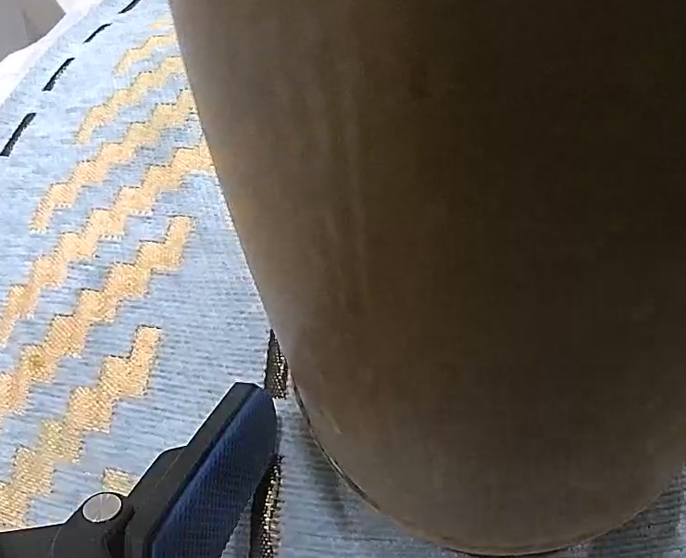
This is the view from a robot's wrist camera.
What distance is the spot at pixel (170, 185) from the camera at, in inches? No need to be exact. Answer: around 7 in
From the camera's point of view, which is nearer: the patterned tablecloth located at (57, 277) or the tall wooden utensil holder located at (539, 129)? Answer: the tall wooden utensil holder
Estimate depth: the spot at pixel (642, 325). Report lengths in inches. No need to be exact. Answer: around 2 in
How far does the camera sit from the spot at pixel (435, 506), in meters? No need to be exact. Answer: around 0.09 m
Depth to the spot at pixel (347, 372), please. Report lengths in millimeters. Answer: around 69 mm
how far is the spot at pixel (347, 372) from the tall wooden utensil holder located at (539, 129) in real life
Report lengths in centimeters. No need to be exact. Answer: around 4 cm
